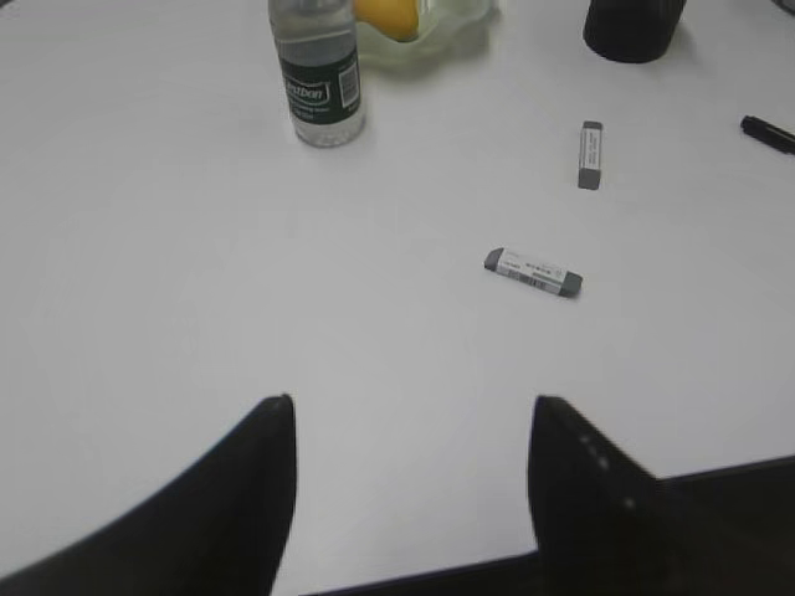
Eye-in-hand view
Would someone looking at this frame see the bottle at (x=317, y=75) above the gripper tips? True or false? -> True.
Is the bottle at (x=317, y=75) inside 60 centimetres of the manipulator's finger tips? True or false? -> True.
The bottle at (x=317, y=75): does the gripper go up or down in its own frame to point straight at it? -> Up.
